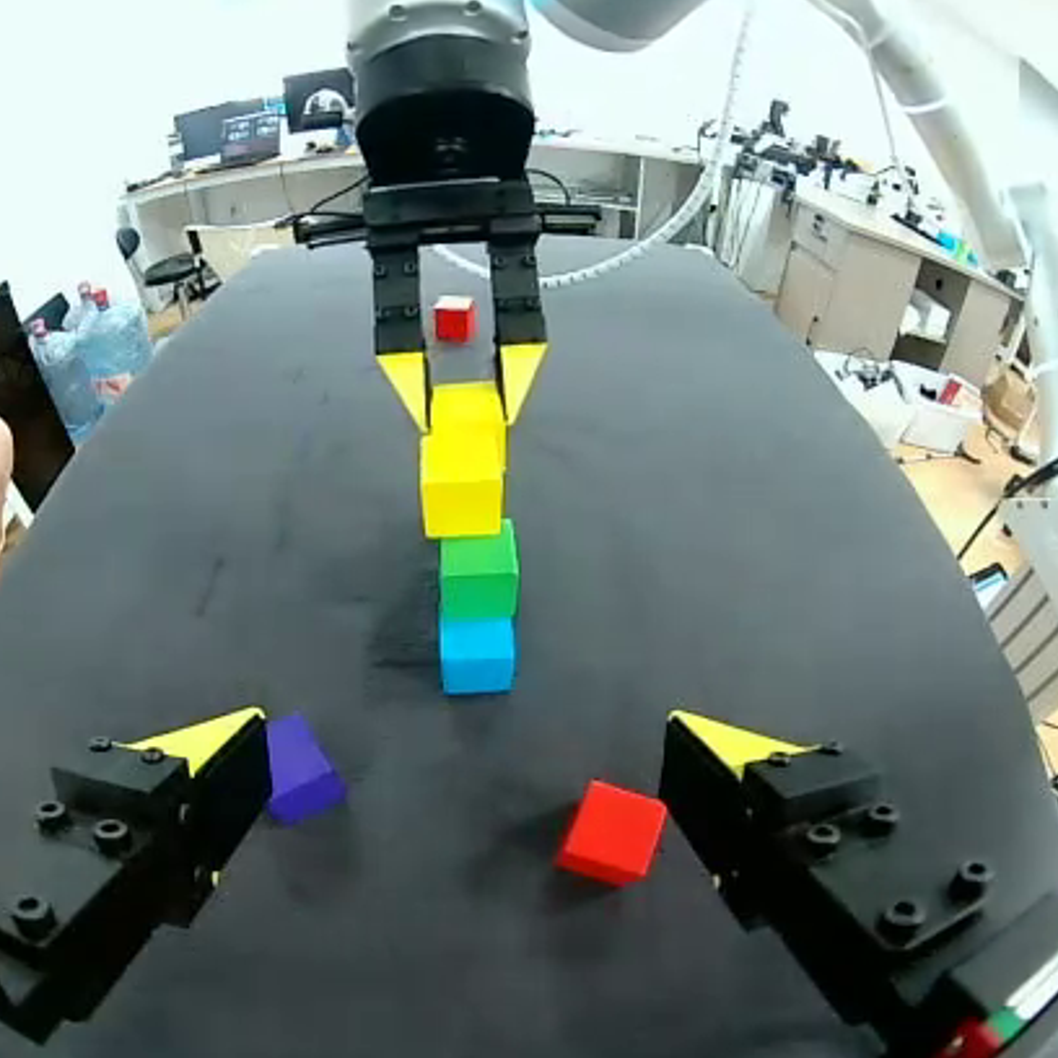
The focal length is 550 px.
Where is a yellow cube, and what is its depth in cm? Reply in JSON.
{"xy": [465, 481], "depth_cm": 20.3}
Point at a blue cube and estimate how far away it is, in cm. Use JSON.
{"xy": [475, 649], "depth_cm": 21.7}
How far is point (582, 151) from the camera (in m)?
2.328
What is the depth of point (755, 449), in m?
0.359
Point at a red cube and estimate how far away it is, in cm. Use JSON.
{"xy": [613, 833], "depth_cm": 16.3}
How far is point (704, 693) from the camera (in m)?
0.230
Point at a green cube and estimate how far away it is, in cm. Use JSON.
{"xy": [475, 566], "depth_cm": 21.1}
